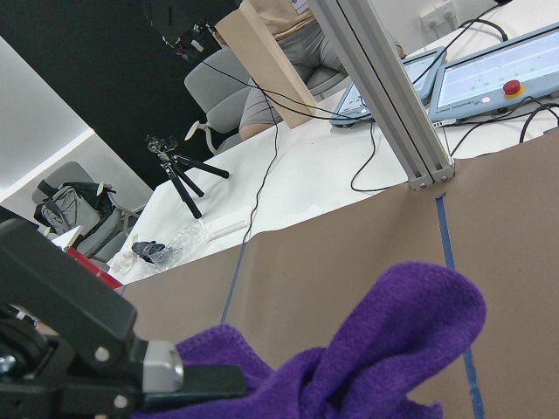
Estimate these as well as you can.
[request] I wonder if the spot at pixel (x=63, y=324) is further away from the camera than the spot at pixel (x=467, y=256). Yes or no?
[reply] No
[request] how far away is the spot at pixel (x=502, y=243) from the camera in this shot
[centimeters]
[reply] 50.0 centimetres
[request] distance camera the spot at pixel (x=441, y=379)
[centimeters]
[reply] 43.5 centimetres
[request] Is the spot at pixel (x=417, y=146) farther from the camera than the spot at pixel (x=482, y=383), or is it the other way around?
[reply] The spot at pixel (x=417, y=146)
